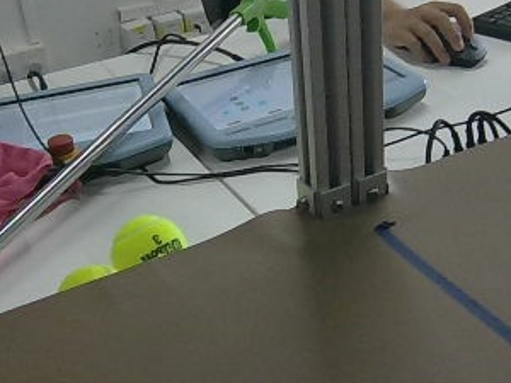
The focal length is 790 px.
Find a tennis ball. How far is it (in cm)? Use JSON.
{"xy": [145, 239], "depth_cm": 68.7}
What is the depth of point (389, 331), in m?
0.494
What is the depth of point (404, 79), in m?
1.003
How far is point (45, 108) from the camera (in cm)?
106.3
